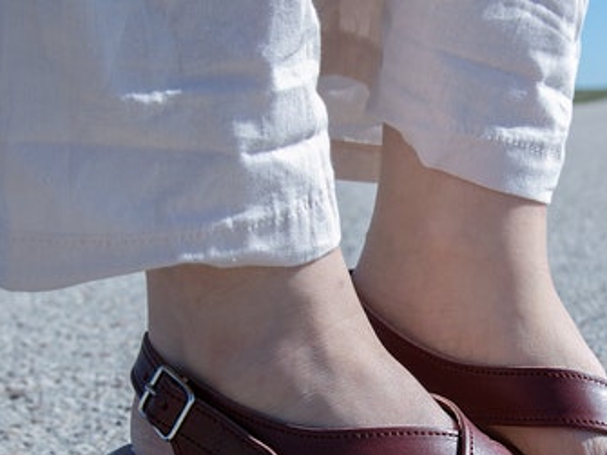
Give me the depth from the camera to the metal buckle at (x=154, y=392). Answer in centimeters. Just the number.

83.7

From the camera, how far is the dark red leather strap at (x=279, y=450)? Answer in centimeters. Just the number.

81.3

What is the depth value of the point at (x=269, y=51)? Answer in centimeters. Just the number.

76.8

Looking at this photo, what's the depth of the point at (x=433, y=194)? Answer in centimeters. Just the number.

89.2

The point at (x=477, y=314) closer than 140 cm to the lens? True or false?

True

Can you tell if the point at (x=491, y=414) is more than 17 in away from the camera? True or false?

True

